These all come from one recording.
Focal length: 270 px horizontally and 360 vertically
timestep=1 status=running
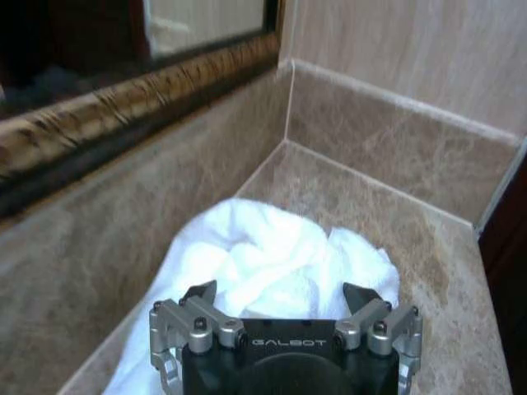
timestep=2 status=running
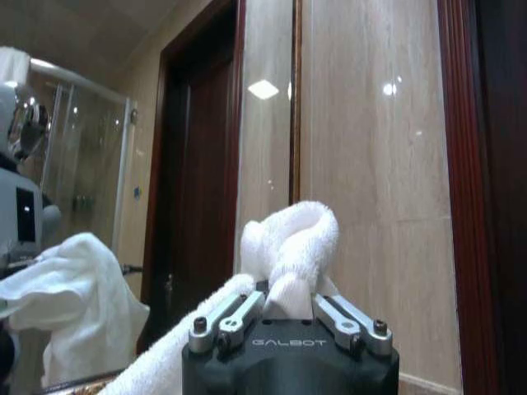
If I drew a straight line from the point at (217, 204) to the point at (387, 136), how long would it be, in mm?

Roughly 837 mm.

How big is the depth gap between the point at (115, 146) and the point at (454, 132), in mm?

Estimated 1455 mm.

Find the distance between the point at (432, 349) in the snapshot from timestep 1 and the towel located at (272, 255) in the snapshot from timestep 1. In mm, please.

The distance is about 206 mm.

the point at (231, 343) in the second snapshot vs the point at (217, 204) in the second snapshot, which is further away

The point at (217, 204) in the second snapshot is the farther one.

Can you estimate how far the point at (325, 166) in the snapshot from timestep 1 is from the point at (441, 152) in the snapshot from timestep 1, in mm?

I get 192 mm.

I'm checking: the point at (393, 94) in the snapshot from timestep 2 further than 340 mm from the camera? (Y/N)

Y

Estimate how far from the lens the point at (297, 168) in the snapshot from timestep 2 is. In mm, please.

The point at (297, 168) in the snapshot from timestep 2 sits about 789 mm away.

